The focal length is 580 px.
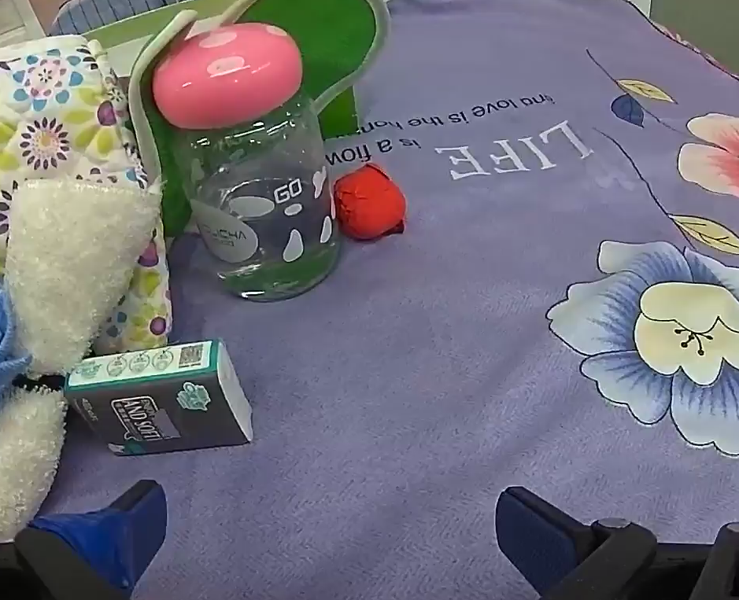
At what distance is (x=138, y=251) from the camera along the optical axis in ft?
0.708

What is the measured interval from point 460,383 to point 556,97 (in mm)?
288

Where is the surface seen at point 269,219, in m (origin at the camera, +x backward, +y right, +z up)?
(-0.262, -0.045, 0.037)

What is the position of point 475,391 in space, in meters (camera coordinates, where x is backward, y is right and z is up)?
(-0.233, 0.043, -0.036)

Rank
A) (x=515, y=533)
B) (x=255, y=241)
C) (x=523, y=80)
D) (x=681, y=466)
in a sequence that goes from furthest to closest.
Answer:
(x=523, y=80)
(x=255, y=241)
(x=681, y=466)
(x=515, y=533)

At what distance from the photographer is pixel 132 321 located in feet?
0.794

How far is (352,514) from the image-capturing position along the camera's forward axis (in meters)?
0.198

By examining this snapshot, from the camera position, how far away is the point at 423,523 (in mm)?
192

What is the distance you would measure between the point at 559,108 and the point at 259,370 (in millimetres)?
303

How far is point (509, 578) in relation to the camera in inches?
6.75

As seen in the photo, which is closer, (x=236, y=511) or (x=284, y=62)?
(x=236, y=511)

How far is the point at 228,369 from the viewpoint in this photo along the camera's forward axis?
0.701 ft

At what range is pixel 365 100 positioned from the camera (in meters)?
0.433

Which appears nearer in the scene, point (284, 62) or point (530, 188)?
point (284, 62)

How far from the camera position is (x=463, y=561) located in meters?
0.179

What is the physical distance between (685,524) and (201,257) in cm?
28.0

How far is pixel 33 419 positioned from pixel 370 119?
0.309 m

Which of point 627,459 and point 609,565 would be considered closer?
point 609,565

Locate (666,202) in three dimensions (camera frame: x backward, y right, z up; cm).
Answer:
(-32.2, 18.0, 6.2)

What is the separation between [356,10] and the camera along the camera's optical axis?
0.279m

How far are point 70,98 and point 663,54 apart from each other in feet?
1.681

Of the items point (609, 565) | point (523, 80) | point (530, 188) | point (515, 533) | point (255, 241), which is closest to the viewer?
point (609, 565)

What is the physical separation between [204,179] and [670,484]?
0.227 meters
